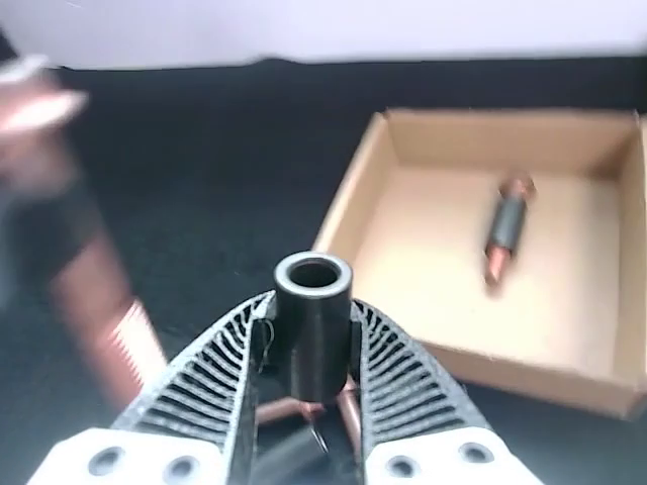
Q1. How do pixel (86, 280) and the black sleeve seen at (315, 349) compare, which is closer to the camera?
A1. the black sleeve seen at (315, 349)

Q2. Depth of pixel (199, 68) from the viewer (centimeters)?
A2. 49.3cm

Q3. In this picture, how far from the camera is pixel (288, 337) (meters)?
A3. 0.113m

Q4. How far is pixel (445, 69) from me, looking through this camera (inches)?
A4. 14.9in

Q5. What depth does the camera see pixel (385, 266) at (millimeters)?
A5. 273mm

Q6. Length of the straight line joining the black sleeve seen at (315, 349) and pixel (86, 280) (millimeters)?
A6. 276mm

